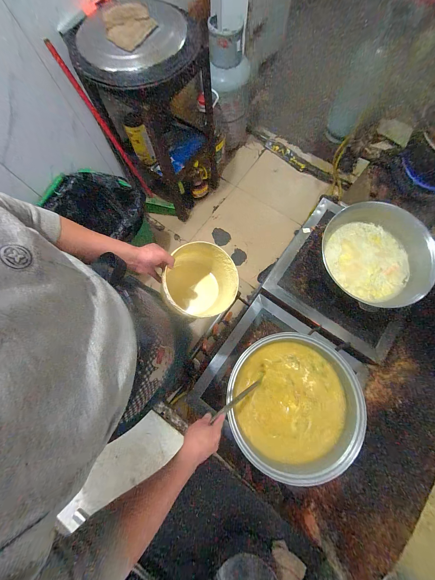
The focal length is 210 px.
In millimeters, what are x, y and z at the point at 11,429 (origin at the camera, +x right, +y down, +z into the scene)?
(-164, 111, 169)

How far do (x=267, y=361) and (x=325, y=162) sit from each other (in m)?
1.783

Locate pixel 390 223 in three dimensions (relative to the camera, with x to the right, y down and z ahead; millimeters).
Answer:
(782, -303, 962)

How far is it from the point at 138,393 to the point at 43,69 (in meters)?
1.356

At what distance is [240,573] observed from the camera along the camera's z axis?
0.624 metres

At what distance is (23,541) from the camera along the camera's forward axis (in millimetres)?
169

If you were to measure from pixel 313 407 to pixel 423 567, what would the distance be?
0.373m

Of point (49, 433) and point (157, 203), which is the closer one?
point (49, 433)

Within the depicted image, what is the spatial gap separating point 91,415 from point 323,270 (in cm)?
100.9

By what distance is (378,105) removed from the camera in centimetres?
130.7

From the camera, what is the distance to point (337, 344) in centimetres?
98.2

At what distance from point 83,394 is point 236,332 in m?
0.852

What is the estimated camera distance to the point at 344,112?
4.920 feet

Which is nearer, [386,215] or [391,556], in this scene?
[391,556]

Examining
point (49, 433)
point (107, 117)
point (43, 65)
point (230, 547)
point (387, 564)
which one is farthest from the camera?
point (107, 117)

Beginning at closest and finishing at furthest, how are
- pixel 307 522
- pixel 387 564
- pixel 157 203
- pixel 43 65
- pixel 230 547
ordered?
1. pixel 387 564
2. pixel 230 547
3. pixel 307 522
4. pixel 43 65
5. pixel 157 203

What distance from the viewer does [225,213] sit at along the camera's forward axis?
1.738 meters

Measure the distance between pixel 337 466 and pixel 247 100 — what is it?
2.203 m

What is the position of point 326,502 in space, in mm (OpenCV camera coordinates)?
(380, 740, 740)

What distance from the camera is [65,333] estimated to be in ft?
0.786

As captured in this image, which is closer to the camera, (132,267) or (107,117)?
(132,267)

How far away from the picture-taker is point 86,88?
0.994 meters

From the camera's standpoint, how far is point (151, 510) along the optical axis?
39.1 cm
